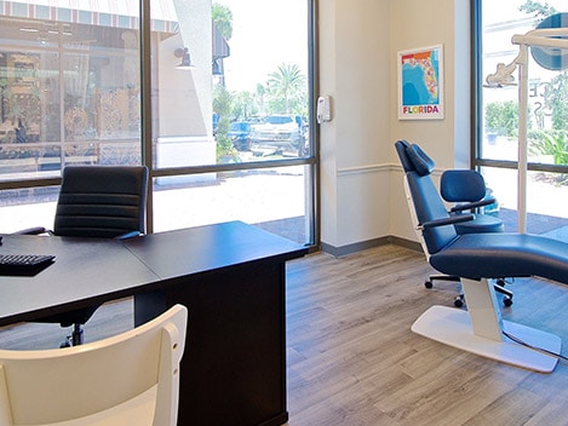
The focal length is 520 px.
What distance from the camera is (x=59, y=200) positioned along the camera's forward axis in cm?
292

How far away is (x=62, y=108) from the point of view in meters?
3.38

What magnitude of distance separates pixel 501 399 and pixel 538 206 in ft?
7.30

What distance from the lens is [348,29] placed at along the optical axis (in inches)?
176

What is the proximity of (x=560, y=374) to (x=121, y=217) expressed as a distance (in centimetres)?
238

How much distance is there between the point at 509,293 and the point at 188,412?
2.39 meters

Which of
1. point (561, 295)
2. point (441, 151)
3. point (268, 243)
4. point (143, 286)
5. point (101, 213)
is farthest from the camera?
point (441, 151)

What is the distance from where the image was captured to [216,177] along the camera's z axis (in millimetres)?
4186

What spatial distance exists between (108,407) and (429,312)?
8.08ft

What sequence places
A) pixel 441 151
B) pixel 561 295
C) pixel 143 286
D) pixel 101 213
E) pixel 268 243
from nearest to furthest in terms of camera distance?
pixel 143 286 → pixel 268 243 → pixel 101 213 → pixel 561 295 → pixel 441 151

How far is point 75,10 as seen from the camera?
3388 mm

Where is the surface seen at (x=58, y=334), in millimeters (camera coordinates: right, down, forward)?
(-1304, 705, 3025)

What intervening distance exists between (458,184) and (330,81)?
151cm

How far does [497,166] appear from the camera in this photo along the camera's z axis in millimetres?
4277

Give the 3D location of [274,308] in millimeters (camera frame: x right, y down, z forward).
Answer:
(-39, 382, 2084)

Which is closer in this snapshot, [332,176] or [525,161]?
[525,161]

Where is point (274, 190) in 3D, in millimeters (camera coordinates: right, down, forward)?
(-85, -200, 4602)

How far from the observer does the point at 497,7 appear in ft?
13.7

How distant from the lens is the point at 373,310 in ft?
11.1

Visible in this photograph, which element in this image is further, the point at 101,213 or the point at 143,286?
the point at 101,213

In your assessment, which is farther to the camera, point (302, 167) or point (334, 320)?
point (302, 167)

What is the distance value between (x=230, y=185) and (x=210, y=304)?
2441mm

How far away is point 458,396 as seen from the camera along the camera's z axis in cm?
235
